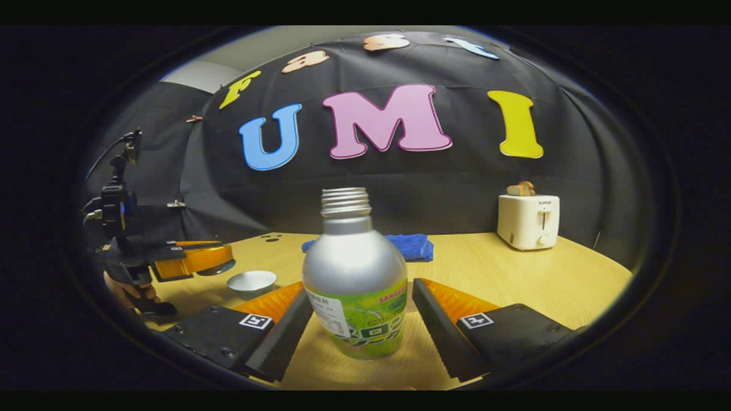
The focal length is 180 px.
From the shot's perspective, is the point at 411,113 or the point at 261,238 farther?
the point at 261,238

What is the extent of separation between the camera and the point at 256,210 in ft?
2.199

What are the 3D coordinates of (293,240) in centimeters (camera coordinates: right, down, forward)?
(-26.0, 13.7, 60.8)

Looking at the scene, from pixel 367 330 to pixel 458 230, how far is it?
556mm

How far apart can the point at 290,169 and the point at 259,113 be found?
33.4 centimetres

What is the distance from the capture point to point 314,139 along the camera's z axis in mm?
528

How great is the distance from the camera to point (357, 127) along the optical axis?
0.499 m

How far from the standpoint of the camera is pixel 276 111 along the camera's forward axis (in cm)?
49.2

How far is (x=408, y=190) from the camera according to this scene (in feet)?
1.772

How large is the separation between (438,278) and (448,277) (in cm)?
2.1

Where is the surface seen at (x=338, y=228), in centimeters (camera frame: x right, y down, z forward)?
(-1.5, 1.4, 9.9)

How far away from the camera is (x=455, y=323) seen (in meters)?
0.065

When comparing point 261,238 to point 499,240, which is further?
point 261,238

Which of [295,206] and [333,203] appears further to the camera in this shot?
[295,206]

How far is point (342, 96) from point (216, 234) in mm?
806

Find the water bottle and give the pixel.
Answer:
[355, 274]

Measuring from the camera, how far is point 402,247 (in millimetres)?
417

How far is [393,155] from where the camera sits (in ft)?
1.683
